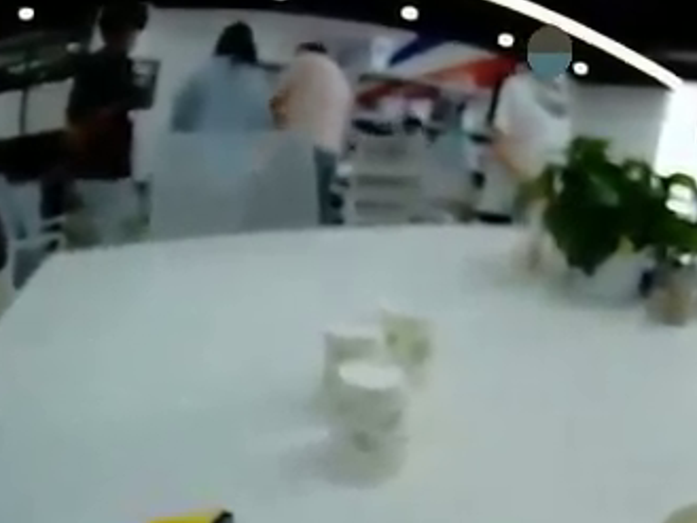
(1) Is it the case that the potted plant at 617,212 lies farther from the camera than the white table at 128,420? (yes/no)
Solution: Yes
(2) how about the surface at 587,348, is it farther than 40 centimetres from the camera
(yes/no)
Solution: Yes
